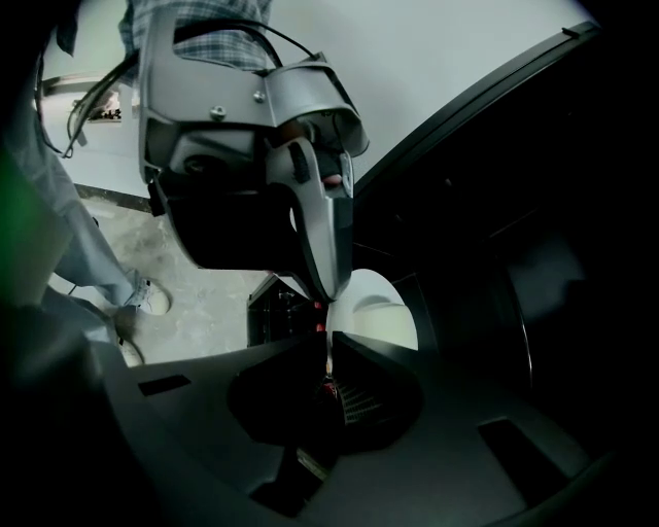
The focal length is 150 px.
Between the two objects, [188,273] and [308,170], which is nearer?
[308,170]

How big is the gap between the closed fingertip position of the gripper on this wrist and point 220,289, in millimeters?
566

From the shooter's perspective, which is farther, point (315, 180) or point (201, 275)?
point (201, 275)

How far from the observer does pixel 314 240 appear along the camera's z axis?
0.349 feet

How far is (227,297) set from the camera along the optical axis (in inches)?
19.93

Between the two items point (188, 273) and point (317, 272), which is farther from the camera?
point (188, 273)

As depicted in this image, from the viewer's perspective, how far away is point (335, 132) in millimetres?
97

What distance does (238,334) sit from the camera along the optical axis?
47.3 cm

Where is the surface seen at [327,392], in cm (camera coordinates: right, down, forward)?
(-0.5, 29.3, 28.5)

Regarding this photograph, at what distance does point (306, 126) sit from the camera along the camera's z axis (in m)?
0.09

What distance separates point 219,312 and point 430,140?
2.190 ft

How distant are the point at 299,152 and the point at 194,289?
0.61 m

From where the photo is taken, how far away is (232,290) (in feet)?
1.74

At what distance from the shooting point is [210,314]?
44.8cm

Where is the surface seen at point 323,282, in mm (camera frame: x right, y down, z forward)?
(-5, 17, 116)

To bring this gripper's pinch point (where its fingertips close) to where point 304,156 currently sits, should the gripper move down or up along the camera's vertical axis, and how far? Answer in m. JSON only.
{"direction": "up", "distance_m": 0.120}

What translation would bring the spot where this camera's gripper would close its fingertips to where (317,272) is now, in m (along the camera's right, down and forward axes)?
(-0.002, -0.044, 0.008)

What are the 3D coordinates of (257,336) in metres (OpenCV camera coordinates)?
(-0.242, 0.254, 0.468)

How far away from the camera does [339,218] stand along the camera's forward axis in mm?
104

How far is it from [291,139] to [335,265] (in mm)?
91

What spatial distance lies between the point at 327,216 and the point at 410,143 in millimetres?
108

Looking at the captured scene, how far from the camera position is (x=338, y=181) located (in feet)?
0.36

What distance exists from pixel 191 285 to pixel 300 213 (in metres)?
0.60

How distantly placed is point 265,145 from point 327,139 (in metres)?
0.05
